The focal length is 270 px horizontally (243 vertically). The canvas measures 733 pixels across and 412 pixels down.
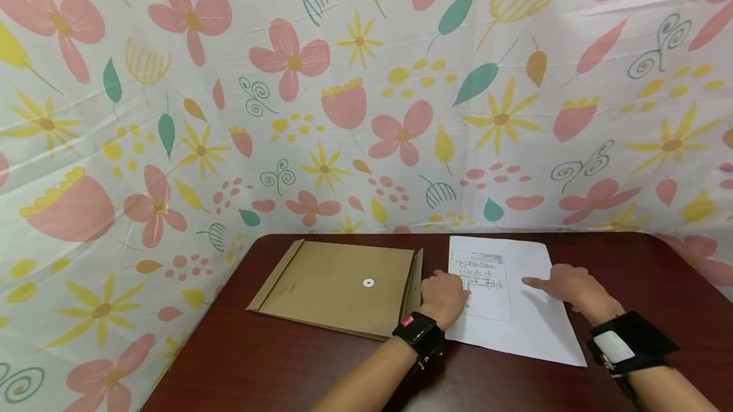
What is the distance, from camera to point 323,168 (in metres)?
0.621

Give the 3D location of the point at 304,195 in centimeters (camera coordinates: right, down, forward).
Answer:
(-13.4, -2.9, 69.7)

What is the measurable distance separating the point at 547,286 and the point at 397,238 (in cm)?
37.8

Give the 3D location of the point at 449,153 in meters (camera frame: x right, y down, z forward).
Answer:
(0.189, -0.117, 0.554)

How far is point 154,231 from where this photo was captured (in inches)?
18.27

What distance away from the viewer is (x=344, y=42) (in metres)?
0.432

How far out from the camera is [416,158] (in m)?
0.576

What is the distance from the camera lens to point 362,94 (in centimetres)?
48.6

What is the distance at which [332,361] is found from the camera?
489mm

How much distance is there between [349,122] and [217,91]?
0.273m

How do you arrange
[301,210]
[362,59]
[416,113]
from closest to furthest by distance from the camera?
[362,59] < [416,113] < [301,210]

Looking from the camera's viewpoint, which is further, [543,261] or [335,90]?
[543,261]

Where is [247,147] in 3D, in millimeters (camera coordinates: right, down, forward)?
(-252, -149, 622)

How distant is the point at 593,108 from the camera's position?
0.417m

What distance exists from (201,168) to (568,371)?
79.8 cm

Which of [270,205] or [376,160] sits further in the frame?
[270,205]

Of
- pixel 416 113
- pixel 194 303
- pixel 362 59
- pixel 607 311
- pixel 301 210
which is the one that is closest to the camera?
pixel 607 311

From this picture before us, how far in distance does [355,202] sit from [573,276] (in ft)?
1.466

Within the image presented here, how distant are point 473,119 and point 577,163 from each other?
21.1 centimetres

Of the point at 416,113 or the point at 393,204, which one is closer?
the point at 416,113

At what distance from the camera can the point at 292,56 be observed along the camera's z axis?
48.4 centimetres

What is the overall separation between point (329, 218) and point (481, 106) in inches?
18.11

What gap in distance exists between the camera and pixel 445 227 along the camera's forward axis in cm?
71.0
